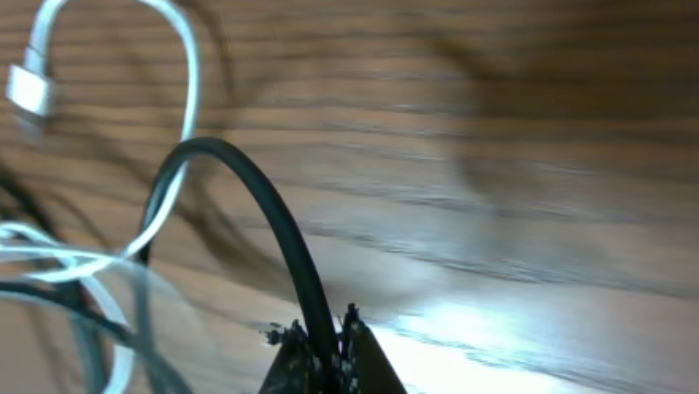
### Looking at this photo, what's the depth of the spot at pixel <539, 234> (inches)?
Somewhere near 5.1 inches.

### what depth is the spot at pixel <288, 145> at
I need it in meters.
That's 0.151 meters.

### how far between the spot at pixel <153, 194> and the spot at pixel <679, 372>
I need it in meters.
About 0.159 meters.

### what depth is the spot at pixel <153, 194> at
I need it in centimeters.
It's 17.6 centimeters away.

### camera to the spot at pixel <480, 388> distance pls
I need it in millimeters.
Approximately 145 millimeters.

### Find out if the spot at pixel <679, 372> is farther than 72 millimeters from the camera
yes

